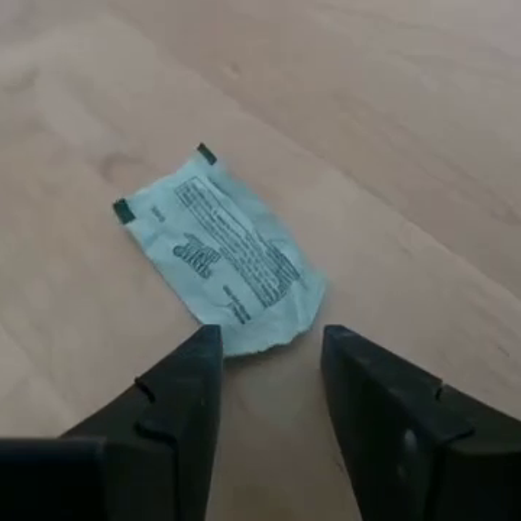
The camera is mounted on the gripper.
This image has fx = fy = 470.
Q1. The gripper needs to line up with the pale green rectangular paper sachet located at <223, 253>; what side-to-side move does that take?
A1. Left 0.011 m

